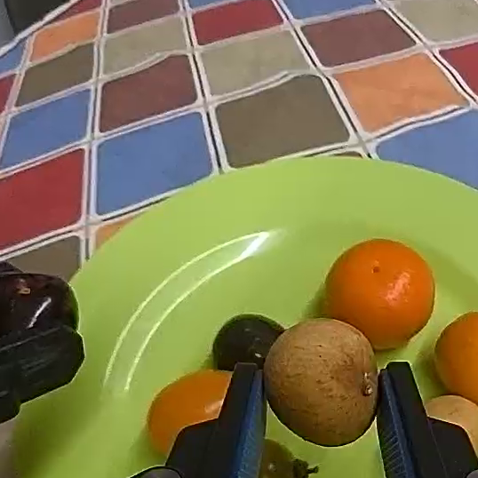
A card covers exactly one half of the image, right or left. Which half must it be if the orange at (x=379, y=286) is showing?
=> left
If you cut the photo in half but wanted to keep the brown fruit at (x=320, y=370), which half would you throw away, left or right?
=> left
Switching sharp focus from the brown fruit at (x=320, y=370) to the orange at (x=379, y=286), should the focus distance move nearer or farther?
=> farther
